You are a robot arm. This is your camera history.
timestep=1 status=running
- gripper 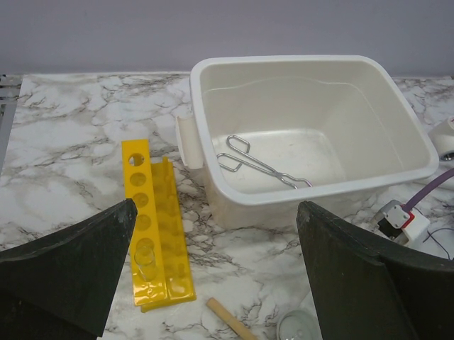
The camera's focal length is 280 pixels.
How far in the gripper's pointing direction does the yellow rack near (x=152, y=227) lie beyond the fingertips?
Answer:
approx. 3.8 inches
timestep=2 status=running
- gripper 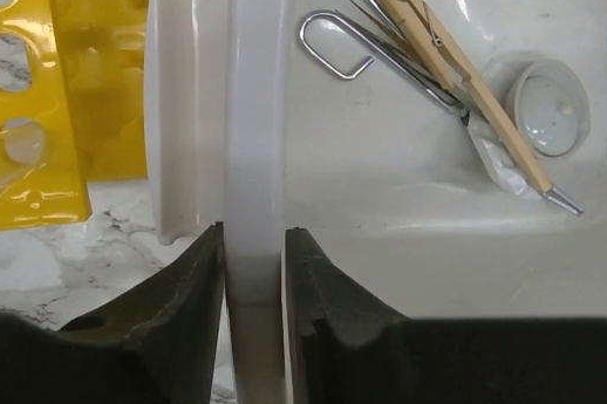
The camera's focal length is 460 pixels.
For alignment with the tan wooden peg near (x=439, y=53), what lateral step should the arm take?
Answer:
right: 4.0 inches
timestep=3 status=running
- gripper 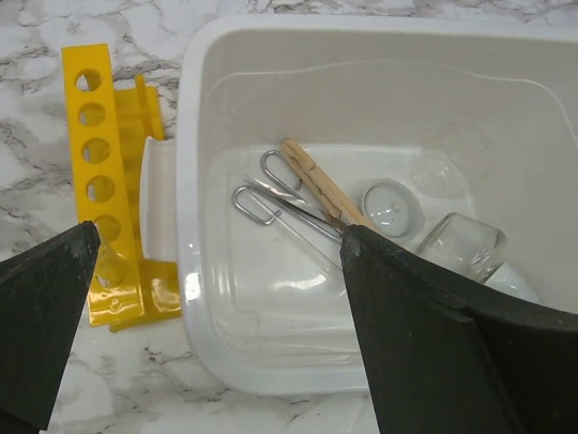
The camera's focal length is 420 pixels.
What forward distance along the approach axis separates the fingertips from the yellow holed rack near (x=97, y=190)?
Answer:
approx. 4.8 inches
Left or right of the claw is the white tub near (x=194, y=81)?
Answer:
left
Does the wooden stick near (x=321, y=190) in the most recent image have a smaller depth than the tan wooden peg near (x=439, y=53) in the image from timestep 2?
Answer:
no
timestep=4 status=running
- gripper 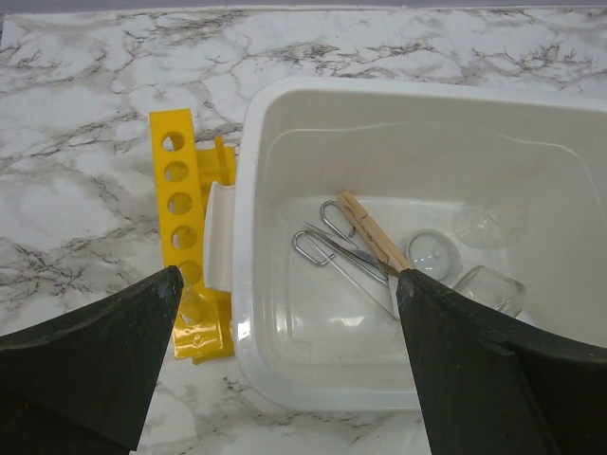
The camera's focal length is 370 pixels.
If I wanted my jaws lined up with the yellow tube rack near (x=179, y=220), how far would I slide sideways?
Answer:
left: 4.1 inches
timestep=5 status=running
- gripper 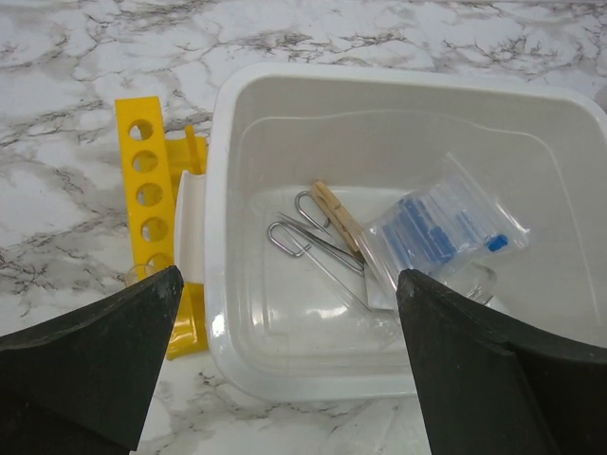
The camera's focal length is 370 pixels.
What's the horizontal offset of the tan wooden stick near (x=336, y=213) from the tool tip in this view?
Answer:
right: 1.6 inches
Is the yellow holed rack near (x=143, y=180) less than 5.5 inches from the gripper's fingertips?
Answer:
no
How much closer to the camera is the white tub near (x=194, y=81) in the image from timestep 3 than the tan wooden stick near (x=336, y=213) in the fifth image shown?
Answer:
6.1 inches
